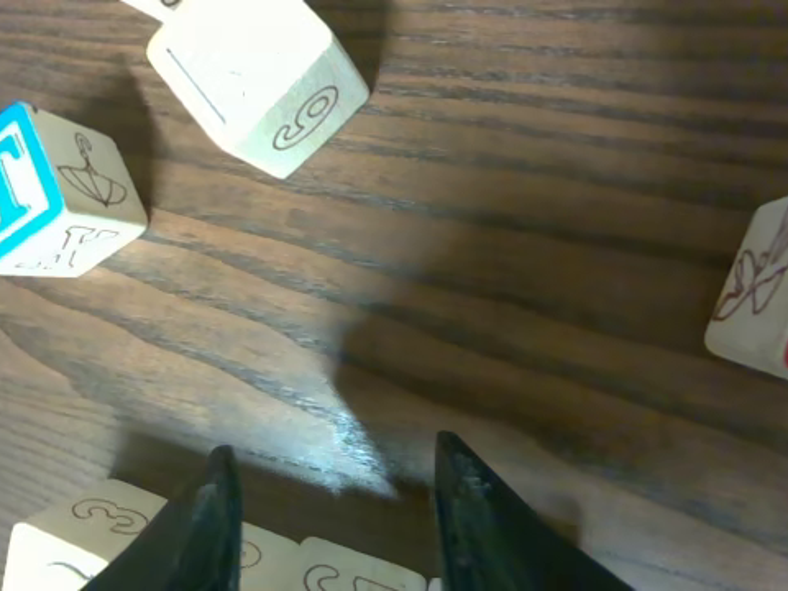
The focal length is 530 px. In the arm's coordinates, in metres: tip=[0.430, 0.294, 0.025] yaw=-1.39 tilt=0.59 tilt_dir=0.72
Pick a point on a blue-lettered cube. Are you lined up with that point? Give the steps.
Blue-lettered cube: at (48, 207)
Spot straight below the gripper: (364, 451)
Gap right in the picture ≈ -0.063 m
Gap up in the picture ≈ 0.054 m
Picture right, in the arm's axes = (cos(yaw), sin(yaw)) = (cos(-1.39), sin(-1.39)) = (0.180, -0.984)
Picture up, in the arm's axes = (-sin(yaw), cos(yaw)) = (0.984, 0.180)
Move = gap right × picture right + gap up × picture up = -0.063 × (0.180, -0.984) + 0.054 × (0.984, 0.180) = (0.042, 0.072) m
New position = tip + move = (0.430, 0.294) + (0.042, 0.072) = (0.472, 0.366) m
Length of the move = √(0.042² + 0.072²) = 0.083 m
Lined up (within 0.02 m)? 0.083 ≥ 0.02, so no
